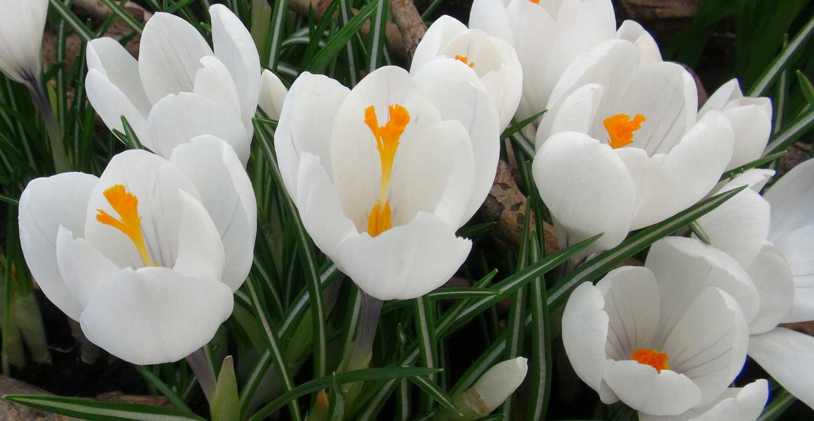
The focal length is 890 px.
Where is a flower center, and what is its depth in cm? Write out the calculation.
Pixel: (386, 157)
Edges: (378, 234), (390, 105)
Apparent size = sqrt((390 - 378)^2 + (234 - 105)^2) = 130 px
Real size: about 2.6 cm
Depth = focal length * real size / apparent size = 890 * 2.6 / 130 = 17.8 cm
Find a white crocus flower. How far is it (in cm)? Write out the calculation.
Pixel: (390, 170)
Edges: (387, 66), (393, 298)
Apparent size = sqrt((393 - 387)^2 + (298 - 66)^2) = 232 px
Real size: about 4.7 cm
Depth = focal length * real size / apparent size = 890 * 4.7 / 232 = 18.0 cm
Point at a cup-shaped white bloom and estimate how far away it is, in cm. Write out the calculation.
Pixel: (143, 247)
Edges: (32, 273), (255, 221)
Apparent size = sqrt((255 - 32)^2 + (273 - 221)^2) = 229 px
Real size: about 4.5 cm
Depth = focal length * real size / apparent size = 890 * 4.5 / 229 = 17.5 cm
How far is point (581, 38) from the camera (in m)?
0.229
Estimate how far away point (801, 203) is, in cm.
23.3
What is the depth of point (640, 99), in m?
0.228
